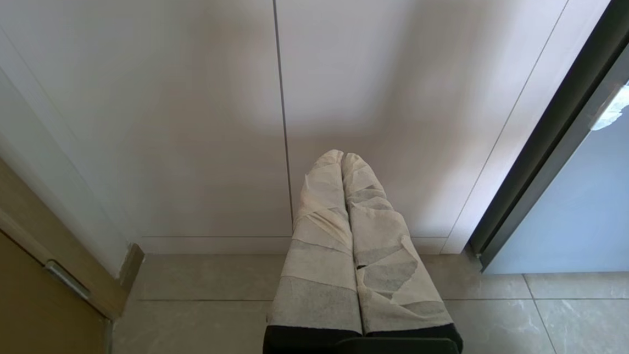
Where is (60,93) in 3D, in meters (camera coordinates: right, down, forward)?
(-0.475, -0.155, 0.677)

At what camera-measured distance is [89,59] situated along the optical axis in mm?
632

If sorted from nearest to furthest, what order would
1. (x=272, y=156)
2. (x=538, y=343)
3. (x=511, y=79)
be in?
(x=511, y=79) < (x=272, y=156) < (x=538, y=343)

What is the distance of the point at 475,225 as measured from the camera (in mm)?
1070

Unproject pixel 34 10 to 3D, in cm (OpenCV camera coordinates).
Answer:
(-43.5, -25.7, 56.6)

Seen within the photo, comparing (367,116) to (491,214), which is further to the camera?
(491,214)

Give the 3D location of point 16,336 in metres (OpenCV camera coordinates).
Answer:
(-0.543, 0.291, 0.653)

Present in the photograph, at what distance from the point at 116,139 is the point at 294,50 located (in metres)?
0.430

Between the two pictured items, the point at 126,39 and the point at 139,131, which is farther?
the point at 139,131

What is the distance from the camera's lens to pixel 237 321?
3.423ft

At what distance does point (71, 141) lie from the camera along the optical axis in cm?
76.3

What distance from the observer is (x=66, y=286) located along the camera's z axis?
2.595 feet

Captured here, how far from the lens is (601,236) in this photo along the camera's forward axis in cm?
97.2

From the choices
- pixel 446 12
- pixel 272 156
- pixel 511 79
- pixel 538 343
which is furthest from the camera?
pixel 538 343

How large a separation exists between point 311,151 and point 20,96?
56.0 cm

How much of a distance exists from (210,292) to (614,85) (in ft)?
3.492

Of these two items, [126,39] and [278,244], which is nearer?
[126,39]

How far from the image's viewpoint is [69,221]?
0.786m

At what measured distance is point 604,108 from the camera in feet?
2.160

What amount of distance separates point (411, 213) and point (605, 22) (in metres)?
0.566

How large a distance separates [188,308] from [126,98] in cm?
64.7

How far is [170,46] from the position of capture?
2.053 ft

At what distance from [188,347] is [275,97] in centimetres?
73.7
